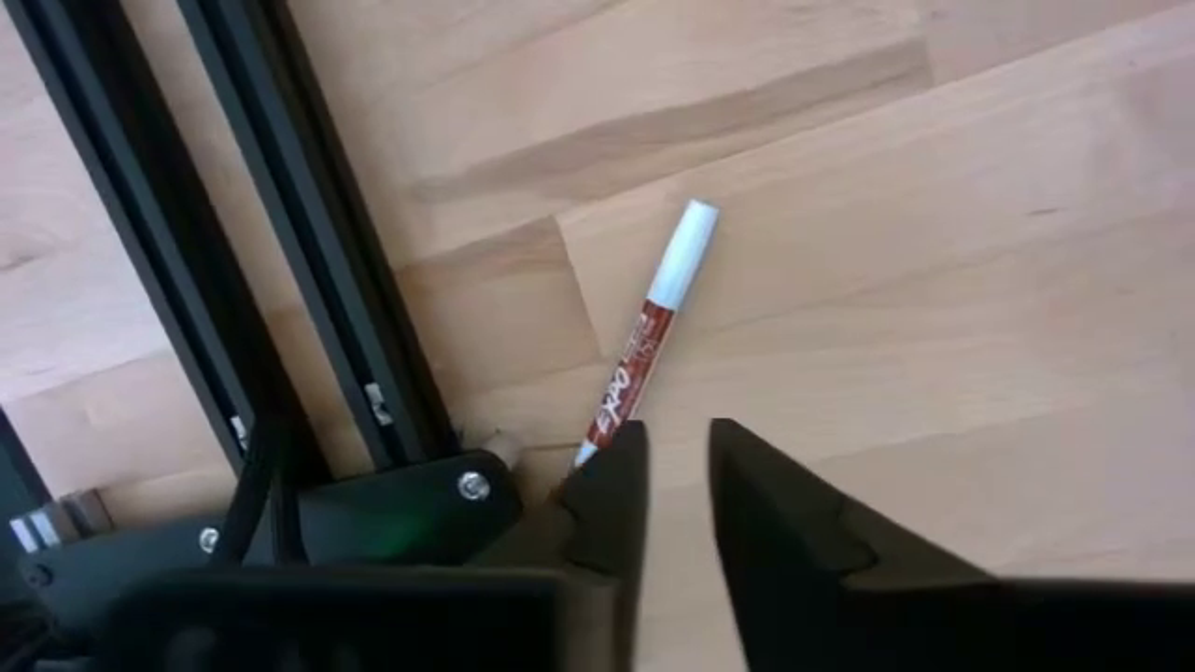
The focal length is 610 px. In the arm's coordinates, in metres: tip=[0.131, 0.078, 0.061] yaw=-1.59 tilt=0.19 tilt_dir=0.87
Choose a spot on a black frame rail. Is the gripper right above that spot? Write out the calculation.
Black frame rail: pixel (281, 243)
Spot straight below the gripper: (673, 349)
Gap right in the picture ≈ -0.117 m
Gap up in the picture ≈ 0.032 m
Picture right, in the arm's axes = (cos(yaw), sin(yaw)) = (cos(-1.59), sin(-1.59)) = (-0.019, -1.000)
Picture up, in the arm's axes = (-sin(yaw), cos(yaw)) = (1.000, -0.019)
Move = gap right * picture right + gap up * picture up = -0.117 * (-0.019, -1.000) + 0.032 * (1.000, -0.019) = (0.034, 0.116) m
New position = tip + move = (0.131, 0.078) + (0.034, 0.116) = (0.165, 0.194) m
Distance to move = sqrt(0.034^2 + 0.116^2) = 0.121 m
Lined up (within 0.02 m)? 0.121 >= 0.02, so no
